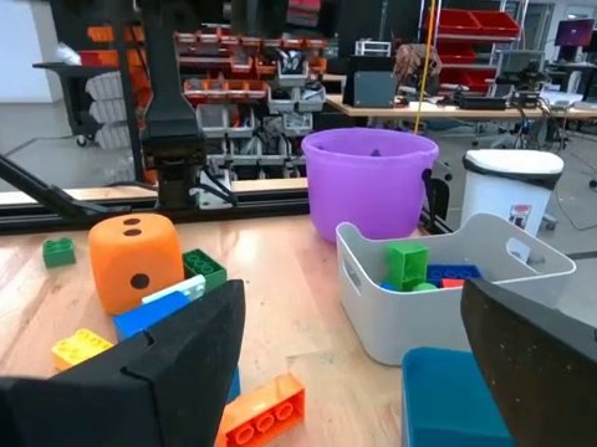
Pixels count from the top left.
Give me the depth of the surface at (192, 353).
About 7.2 cm
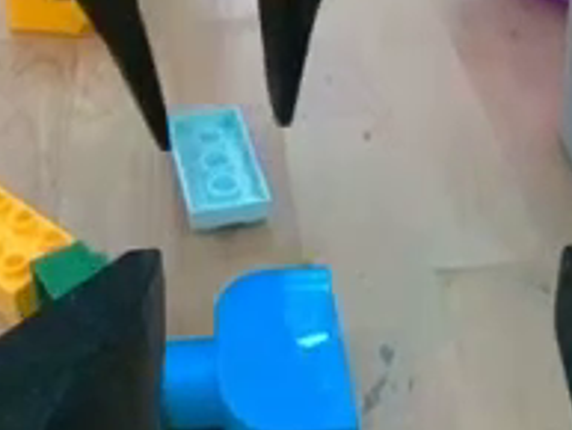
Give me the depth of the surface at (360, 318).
About 34.1 cm
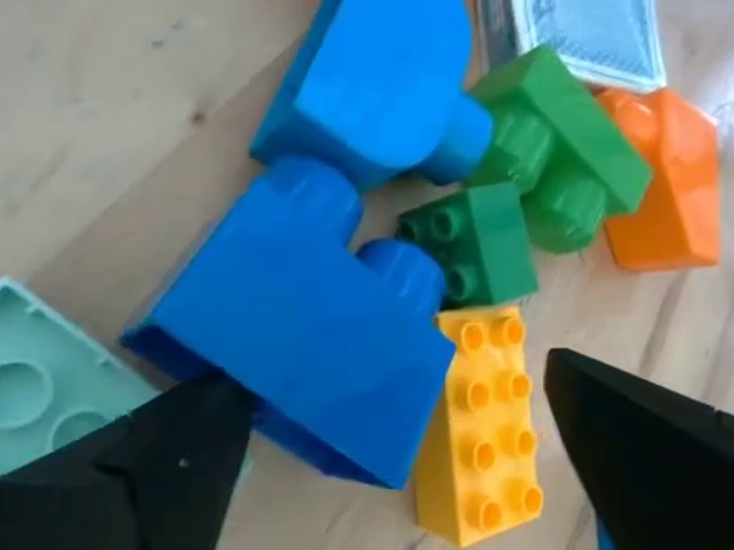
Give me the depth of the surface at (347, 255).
About 10.7 cm
